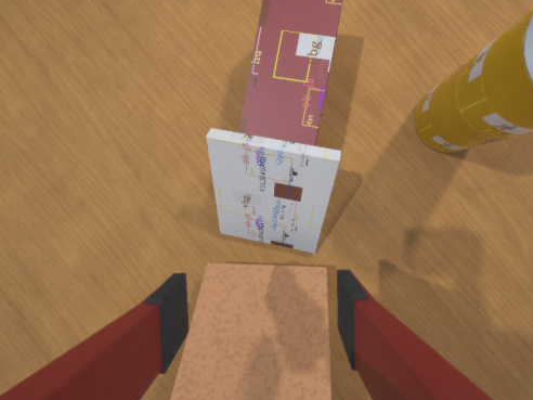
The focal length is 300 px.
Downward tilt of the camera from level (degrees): 81
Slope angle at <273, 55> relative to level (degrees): 0
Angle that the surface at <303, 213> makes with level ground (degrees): 46
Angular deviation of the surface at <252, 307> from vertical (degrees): 45
